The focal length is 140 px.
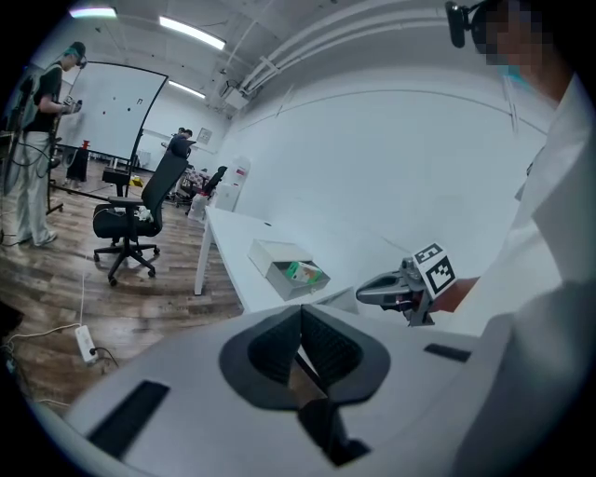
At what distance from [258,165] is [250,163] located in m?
0.278

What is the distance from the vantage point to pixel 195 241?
5.371ft

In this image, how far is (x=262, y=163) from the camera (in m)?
1.635

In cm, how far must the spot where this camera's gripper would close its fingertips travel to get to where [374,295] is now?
19.3

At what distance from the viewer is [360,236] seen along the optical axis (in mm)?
739

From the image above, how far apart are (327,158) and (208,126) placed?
539.7cm

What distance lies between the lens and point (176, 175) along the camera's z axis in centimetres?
79.2

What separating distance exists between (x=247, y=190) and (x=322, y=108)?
132.8 centimetres

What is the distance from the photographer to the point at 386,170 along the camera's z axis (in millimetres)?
676

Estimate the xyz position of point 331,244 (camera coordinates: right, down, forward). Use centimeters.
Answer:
(20.3, 4.7, 85.0)

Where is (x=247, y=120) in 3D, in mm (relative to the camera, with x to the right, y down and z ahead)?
(-1213, -2732, 2619)

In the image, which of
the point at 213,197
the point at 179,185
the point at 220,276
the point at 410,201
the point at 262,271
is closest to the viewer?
the point at 262,271

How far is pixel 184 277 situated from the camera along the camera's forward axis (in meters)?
1.069

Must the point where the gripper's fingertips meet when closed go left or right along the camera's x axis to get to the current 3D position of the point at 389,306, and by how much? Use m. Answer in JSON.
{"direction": "right", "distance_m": 0.178}

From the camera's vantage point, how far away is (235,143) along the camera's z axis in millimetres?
2785

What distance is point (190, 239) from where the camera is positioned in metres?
1.619

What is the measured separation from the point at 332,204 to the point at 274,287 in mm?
664

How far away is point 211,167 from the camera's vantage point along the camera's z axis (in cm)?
423.8

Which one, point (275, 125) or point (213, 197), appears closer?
point (275, 125)

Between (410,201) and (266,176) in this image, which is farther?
(266,176)

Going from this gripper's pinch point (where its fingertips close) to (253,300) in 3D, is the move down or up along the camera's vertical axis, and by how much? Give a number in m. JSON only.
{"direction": "down", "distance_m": 0.113}

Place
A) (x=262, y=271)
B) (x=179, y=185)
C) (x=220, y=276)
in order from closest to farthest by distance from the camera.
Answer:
(x=262, y=271) < (x=220, y=276) < (x=179, y=185)

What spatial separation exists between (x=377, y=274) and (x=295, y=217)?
0.707 m

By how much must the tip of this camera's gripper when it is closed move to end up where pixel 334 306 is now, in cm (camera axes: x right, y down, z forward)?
(20.4, 36.4, 65.9)

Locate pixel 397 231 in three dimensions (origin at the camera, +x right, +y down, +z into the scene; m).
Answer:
(0.488, -0.027, 0.615)

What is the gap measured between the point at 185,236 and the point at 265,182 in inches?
52.78

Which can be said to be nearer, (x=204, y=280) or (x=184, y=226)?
(x=204, y=280)
